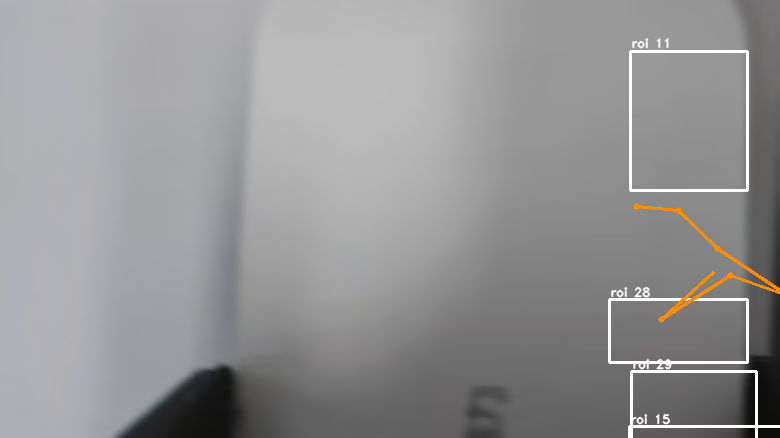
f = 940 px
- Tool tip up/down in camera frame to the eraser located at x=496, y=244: up
